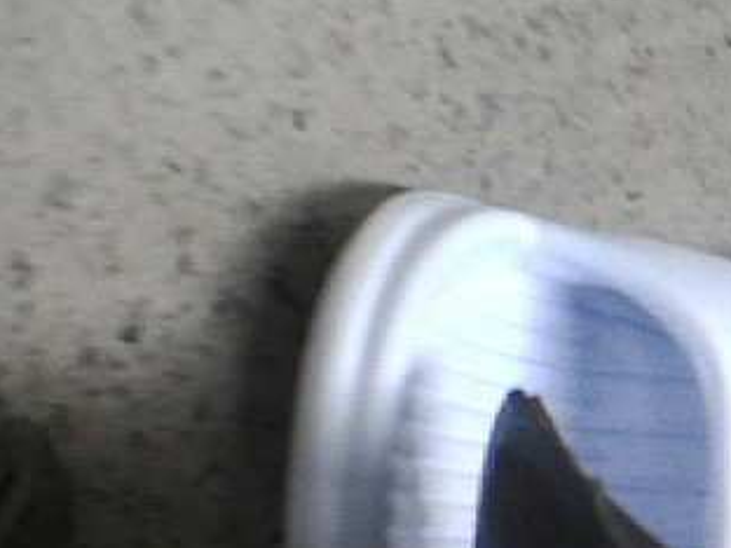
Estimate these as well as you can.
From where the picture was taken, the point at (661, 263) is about 15.3 centimeters away.
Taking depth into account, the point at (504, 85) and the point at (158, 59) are 6.5 centimeters apart.
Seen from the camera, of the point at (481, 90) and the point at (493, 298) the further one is the point at (481, 90).
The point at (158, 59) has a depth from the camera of 14.4 centimeters.
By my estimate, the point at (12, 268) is 12.8 centimeters from the camera.
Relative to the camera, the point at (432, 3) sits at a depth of 17.8 centimeters.
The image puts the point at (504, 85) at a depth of 18.7 centimeters.
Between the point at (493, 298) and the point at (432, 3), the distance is 5.6 centimeters.
